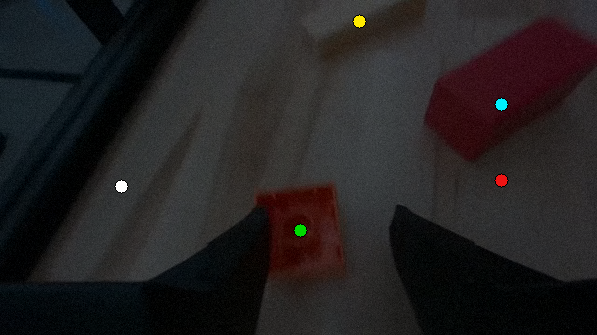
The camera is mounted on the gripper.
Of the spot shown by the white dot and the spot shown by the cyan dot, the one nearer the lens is the spot shown by the cyan dot.
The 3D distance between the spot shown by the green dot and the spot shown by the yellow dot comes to 131 mm.
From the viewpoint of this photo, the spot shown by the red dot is 129 mm away.
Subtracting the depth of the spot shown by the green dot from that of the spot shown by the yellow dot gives 63 mm.
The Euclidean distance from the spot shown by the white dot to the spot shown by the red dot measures 183 mm.
